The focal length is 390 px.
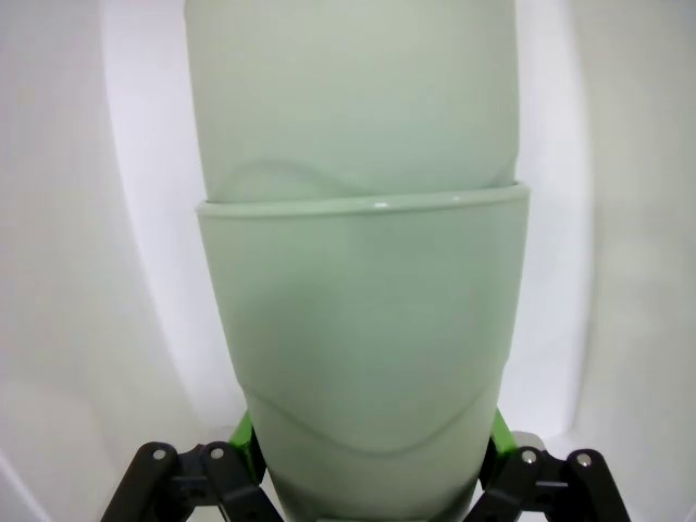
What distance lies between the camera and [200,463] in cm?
8.9

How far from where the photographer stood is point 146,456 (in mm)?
83

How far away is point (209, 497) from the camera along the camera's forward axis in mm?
85

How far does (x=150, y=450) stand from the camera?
0.09 m

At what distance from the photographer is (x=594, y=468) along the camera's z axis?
76mm

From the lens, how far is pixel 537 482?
7.9 cm

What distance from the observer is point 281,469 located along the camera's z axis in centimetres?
8.8

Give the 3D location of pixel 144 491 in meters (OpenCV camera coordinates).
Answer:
(-0.047, 0.051, 0.072)

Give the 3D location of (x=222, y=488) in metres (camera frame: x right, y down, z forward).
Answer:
(-0.030, 0.052, 0.080)

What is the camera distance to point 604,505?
0.07m

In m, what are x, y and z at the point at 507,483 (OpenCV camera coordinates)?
(0.038, 0.051, 0.080)

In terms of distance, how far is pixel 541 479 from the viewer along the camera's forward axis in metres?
0.08
